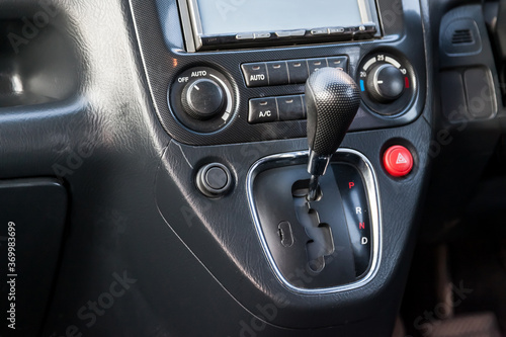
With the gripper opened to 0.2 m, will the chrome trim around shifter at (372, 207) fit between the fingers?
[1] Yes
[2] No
[1] Yes
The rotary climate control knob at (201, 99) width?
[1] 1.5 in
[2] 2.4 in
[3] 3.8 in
[2] 2.4 in
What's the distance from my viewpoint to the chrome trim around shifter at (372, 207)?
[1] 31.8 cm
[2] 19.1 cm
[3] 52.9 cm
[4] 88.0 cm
[4] 88.0 cm
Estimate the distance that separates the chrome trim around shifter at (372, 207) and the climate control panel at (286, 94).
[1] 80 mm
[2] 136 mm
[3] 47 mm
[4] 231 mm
[2] 136 mm
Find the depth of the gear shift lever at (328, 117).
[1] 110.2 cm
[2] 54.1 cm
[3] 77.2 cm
[3] 77.2 cm
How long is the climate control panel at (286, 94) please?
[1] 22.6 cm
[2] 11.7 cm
[1] 22.6 cm
